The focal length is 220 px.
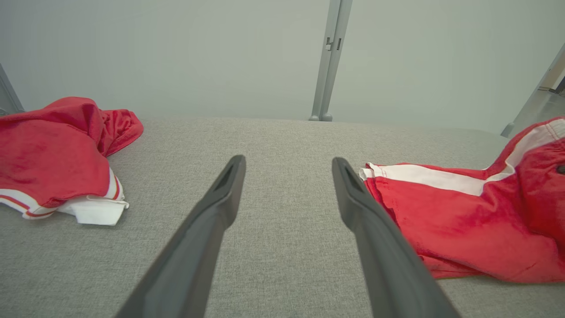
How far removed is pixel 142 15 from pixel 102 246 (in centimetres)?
60.0

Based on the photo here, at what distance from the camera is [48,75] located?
585 mm

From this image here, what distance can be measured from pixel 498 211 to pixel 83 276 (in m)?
0.413

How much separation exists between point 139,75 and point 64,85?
0.226 m

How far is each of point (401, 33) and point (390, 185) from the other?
2.006 feet

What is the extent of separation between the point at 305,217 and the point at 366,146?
196 millimetres

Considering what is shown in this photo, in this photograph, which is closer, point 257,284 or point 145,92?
point 257,284

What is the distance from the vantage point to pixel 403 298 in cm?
5.2

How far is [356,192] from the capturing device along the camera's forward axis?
80mm

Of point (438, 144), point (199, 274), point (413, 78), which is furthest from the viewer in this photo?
point (413, 78)

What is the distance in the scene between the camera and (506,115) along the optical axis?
890 mm

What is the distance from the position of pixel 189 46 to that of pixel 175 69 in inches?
3.18

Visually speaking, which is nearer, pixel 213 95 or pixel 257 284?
pixel 257 284

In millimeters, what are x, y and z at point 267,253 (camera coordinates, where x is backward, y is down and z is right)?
(-196, 93, -13)

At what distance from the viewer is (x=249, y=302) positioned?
0.544ft

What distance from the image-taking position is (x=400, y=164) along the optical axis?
1.005ft

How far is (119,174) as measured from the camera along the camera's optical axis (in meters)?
0.260

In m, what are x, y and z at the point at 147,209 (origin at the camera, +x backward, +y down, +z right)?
(-0.222, 0.060, -0.141)

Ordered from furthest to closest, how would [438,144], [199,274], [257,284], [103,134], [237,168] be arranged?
[438,144] → [103,134] → [257,284] → [237,168] → [199,274]

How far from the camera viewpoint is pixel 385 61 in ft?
2.296

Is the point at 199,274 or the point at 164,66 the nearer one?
the point at 199,274

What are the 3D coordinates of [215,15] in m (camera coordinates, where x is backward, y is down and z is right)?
(-0.563, -0.364, -0.177)

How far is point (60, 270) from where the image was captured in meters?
0.167
